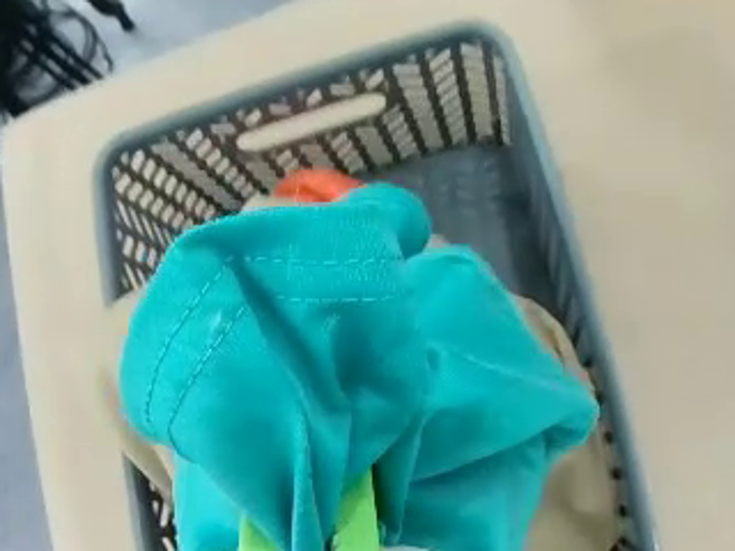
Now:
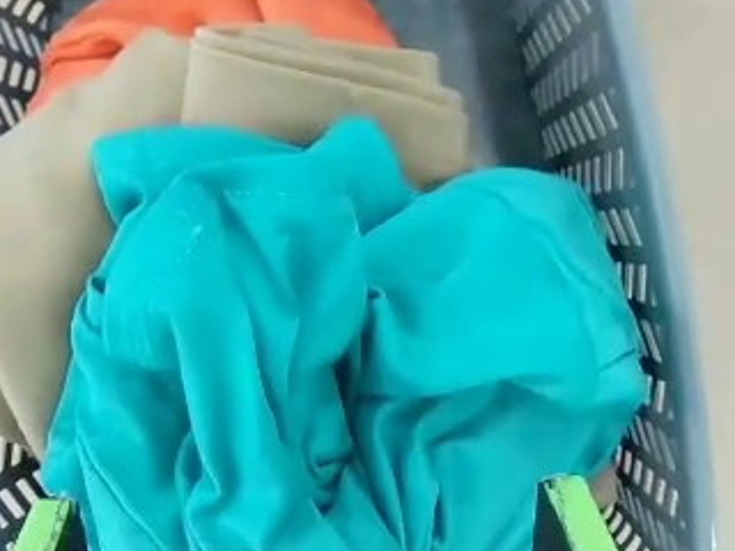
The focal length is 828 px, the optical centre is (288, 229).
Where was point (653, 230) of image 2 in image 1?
[591, 334]
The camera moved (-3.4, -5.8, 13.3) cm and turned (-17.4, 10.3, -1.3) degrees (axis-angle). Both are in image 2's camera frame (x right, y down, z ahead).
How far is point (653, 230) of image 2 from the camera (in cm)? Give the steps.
In image 1: (591, 334)
Lens distortion: too large to triangulate
Depth by eye ≈ 21.4 cm
